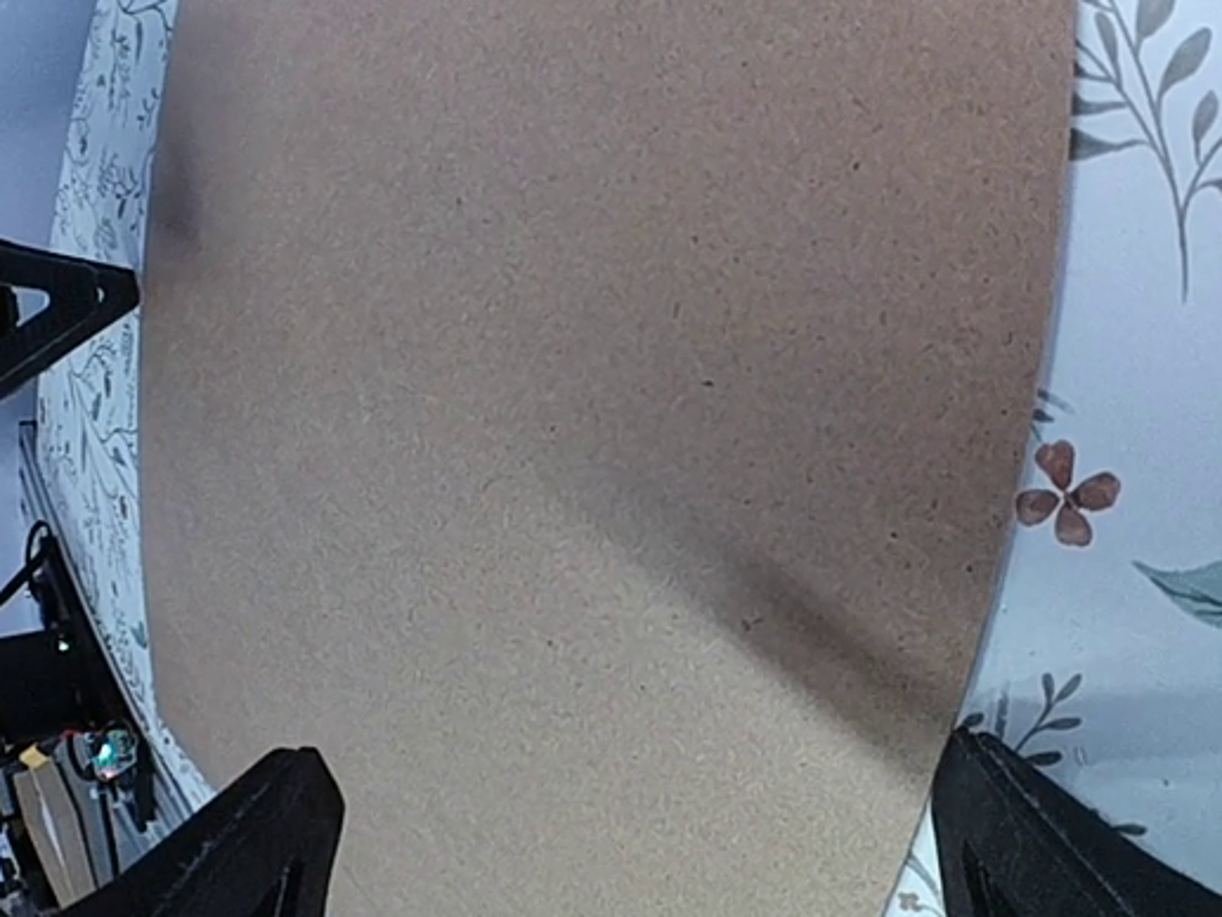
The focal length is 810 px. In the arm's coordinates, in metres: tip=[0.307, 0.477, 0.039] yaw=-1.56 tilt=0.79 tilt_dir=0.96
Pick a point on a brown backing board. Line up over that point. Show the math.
Brown backing board: at (608, 173)
Where the gripper would land: (748, 719)
Offset right in the image ≈ -0.023 m
Offset up in the image ≈ 0.086 m
Image right, in the arm's axes = (cos(yaw), sin(yaw)) = (cos(-1.56), sin(-1.56)) = (0.011, -1.000)
Image up, in the arm's axes = (-sin(yaw), cos(yaw)) = (1.000, 0.011)
Move = offset right · image right + offset up · image up = -0.023 · (0.011, -1.000) + 0.086 · (1.000, 0.011) = (0.086, 0.024) m
New position = tip + move = (0.307, 0.477) + (0.086, 0.024) = (0.393, 0.501) m
Length of the move = √(0.086² + 0.024²) = 0.089 m
Already lined up (within 0.02 m)? 0.089 ≥ 0.02, so no
